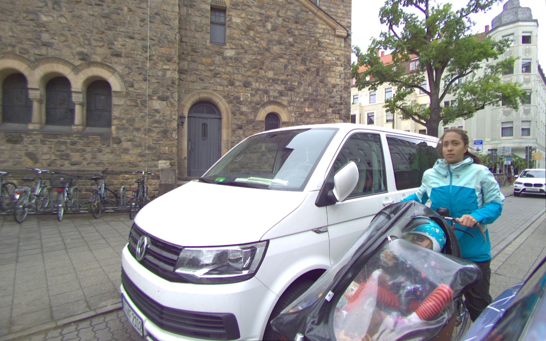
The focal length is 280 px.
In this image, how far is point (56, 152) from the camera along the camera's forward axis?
8.02 meters

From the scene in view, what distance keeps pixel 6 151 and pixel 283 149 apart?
8.22m

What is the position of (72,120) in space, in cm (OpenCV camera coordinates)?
(-585, -133, 842)

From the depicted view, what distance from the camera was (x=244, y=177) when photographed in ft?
9.32

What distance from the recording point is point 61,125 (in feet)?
27.5

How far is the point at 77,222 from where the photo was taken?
643 centimetres

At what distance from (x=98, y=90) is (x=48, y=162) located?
97.1 inches

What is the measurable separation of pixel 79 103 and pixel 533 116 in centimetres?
4436

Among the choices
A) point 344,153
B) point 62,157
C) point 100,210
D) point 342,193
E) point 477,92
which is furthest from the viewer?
point 477,92

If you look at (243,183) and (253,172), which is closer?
(243,183)

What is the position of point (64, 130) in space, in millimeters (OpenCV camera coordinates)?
(-5924, -1039, 8184)

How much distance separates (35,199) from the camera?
6.81 meters

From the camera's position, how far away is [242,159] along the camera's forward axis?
3442 millimetres

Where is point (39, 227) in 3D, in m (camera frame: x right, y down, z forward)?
(-4.87, 1.23, 5.98)

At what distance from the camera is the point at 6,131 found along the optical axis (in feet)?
25.2

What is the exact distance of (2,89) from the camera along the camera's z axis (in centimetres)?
797

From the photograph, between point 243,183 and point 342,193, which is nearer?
point 243,183

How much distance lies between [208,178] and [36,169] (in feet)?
24.9

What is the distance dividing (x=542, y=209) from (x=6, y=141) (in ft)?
58.3

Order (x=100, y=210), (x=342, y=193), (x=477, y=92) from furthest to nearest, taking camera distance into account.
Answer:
(x=477, y=92) > (x=100, y=210) > (x=342, y=193)

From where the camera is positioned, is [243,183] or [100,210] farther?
[100,210]

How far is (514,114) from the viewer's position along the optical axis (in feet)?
110

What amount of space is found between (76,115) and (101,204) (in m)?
2.74
